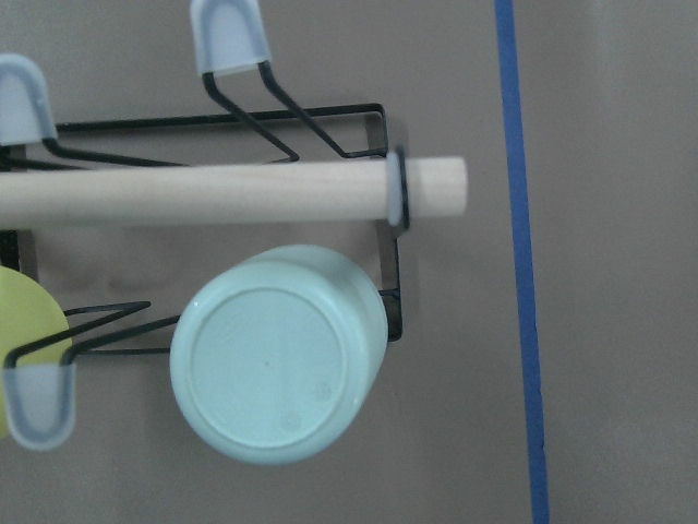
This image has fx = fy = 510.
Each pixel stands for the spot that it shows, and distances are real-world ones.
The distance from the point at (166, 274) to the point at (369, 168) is 218 millimetres.
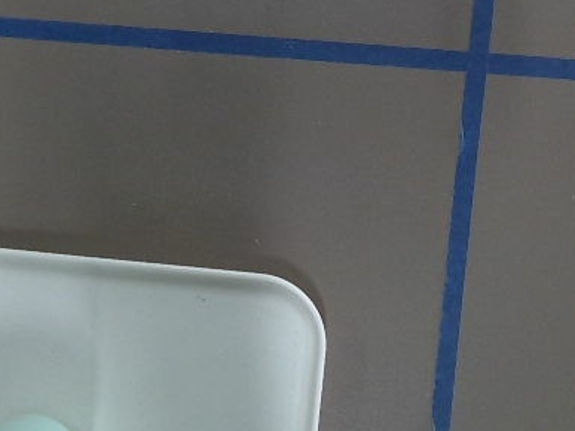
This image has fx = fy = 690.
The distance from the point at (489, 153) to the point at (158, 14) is 180 millimetres.
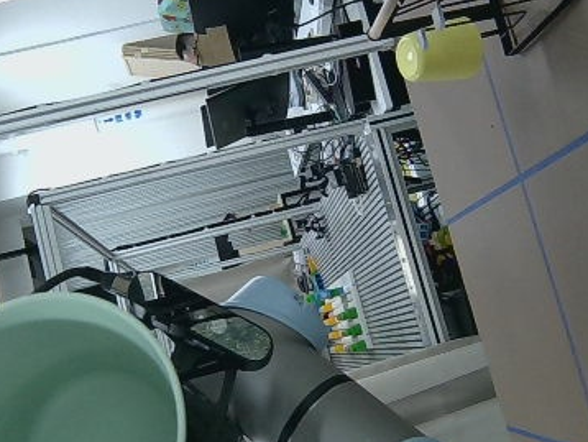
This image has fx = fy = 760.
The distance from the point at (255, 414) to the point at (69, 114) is 1128 millimetres.
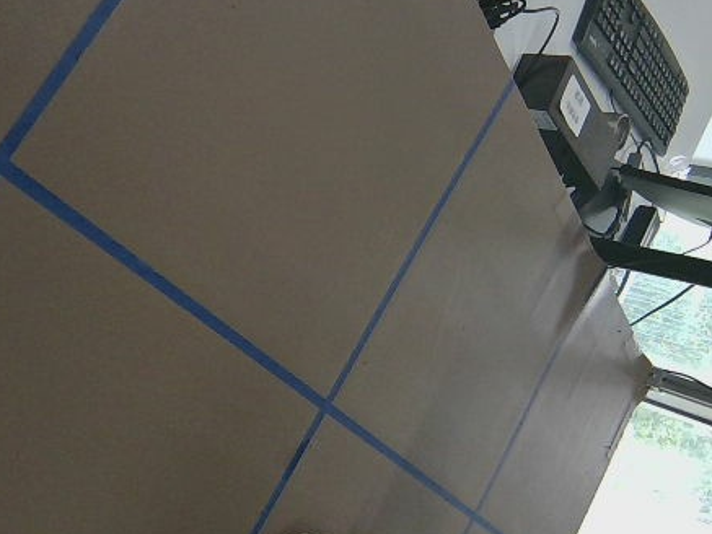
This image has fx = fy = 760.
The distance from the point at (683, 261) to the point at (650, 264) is 45 millimetres.
